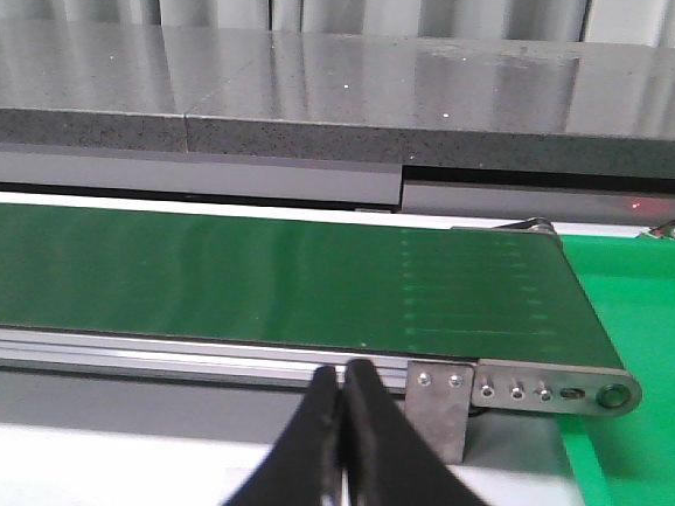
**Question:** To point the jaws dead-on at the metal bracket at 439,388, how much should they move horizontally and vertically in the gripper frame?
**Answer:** Right: 1.9 inches; down: 3.8 inches

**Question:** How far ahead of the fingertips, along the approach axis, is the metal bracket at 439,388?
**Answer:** Approximately 5.9 inches

